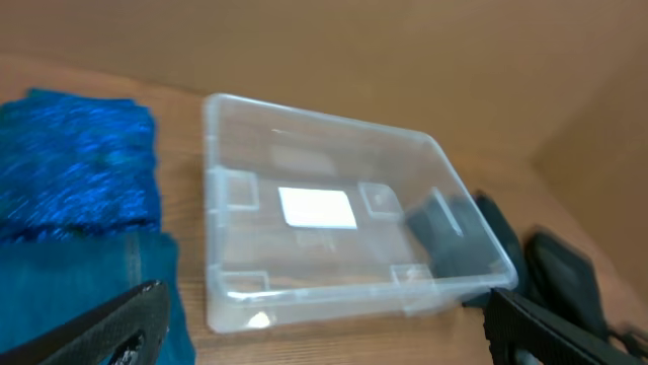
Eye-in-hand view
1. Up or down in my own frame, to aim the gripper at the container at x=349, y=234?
Down.
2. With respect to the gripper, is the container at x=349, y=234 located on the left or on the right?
Right.
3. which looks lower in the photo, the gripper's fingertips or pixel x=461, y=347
Pixel x=461, y=347.
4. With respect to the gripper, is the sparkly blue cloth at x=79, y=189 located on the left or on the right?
Left.
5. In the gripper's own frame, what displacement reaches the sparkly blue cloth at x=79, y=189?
26.6 cm left, then 8.8 cm down, then 24.2 cm forward.
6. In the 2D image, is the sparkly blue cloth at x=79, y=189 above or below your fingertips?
Above.
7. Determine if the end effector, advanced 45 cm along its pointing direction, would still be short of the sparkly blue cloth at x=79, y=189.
No.
